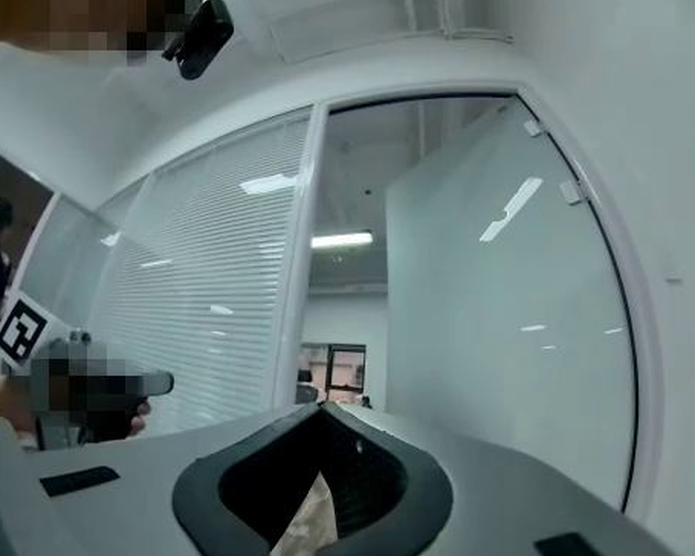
door pixel	x=494, y=330
line length the point at x=194, y=361 to the point at x=320, y=159	31.9 in
the point at x=497, y=330/the point at x=124, y=258 farther from lens	the point at x=124, y=258
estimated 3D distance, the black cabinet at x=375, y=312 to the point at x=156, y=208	no black cabinet visible
